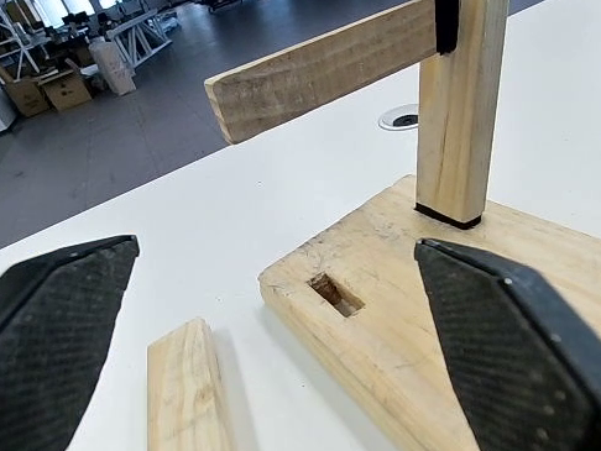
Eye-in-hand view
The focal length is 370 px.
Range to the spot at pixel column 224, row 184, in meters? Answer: 0.400 m
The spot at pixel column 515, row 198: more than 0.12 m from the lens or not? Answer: yes
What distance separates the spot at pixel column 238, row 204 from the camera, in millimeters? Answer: 364 mm
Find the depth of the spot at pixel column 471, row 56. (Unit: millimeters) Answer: 187 mm
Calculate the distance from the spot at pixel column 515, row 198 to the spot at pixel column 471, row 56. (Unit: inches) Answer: 5.0 in
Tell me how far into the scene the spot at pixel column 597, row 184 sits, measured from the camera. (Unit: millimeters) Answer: 262 mm
